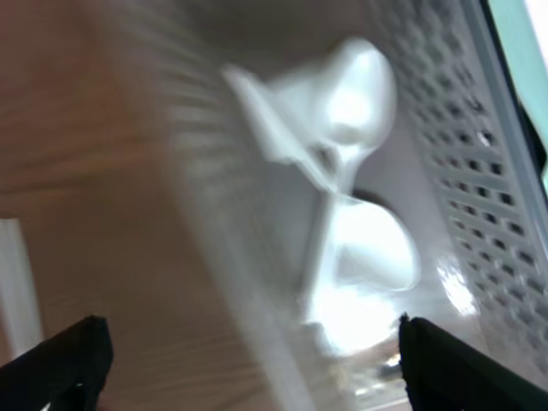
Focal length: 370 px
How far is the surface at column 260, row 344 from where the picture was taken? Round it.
The camera sees the surface at column 260, row 344 at a depth of 26 cm.

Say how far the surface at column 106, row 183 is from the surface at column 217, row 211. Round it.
A straight line from the surface at column 106, row 183 to the surface at column 217, row 211 would be 8 cm long.

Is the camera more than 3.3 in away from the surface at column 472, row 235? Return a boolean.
True

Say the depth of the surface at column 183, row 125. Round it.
The camera is separated from the surface at column 183, row 125 by 23 cm.

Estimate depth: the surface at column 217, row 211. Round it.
The surface at column 217, row 211 lies at roughly 24 cm from the camera.

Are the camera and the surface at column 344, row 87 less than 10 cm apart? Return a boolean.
False

